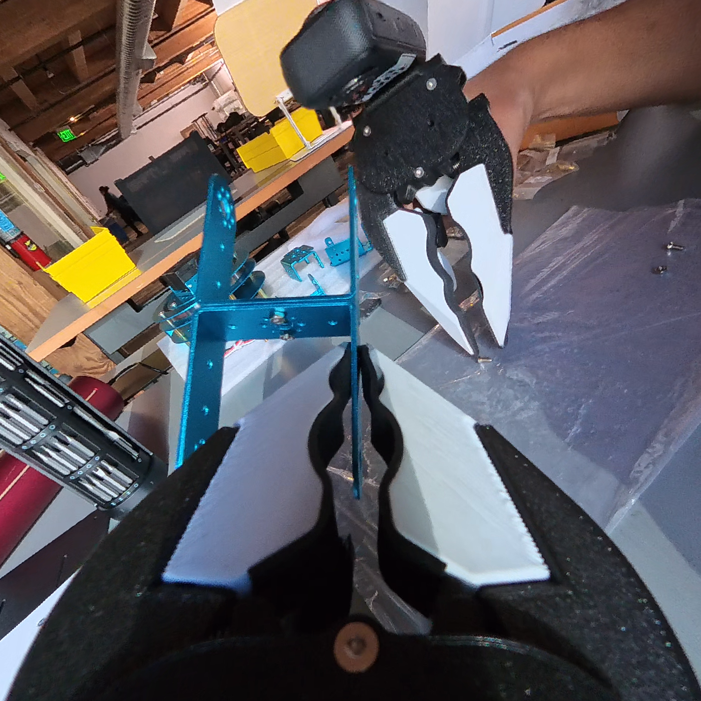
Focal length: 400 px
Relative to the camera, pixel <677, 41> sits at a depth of 30 cm.
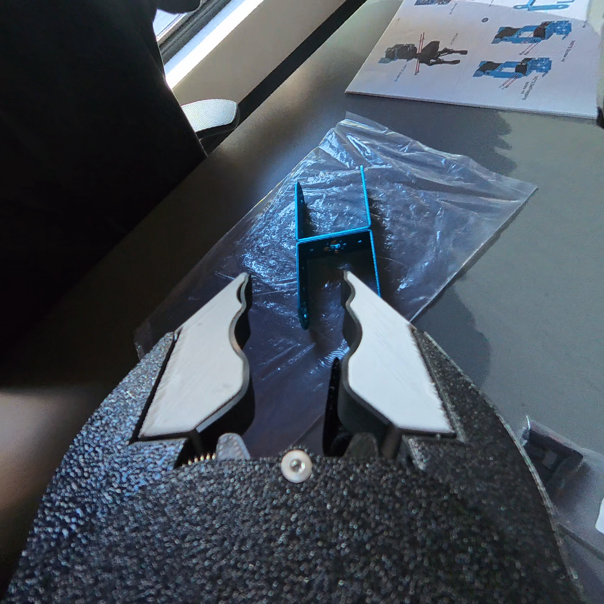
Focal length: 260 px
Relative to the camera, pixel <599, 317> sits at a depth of 15 cm.
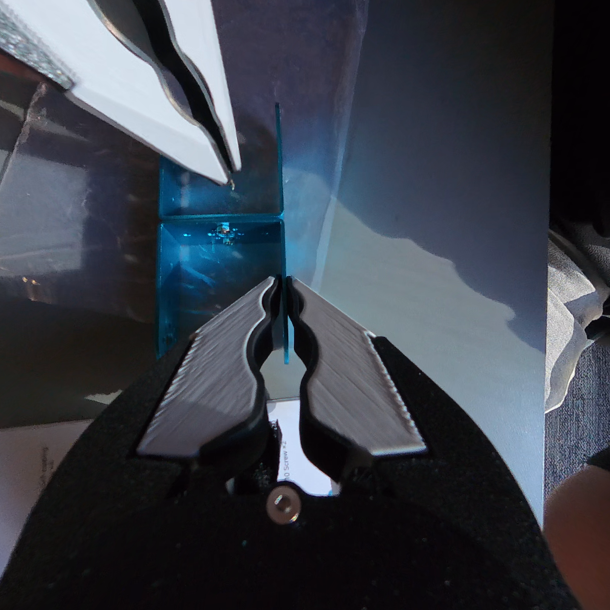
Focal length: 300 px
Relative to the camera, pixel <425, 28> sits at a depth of 19 cm.
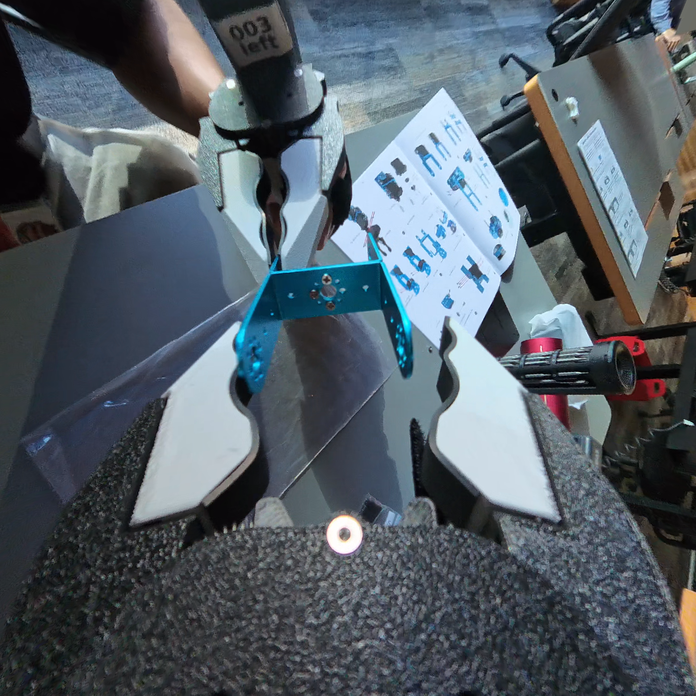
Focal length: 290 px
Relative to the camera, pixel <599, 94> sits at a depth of 97 cm.
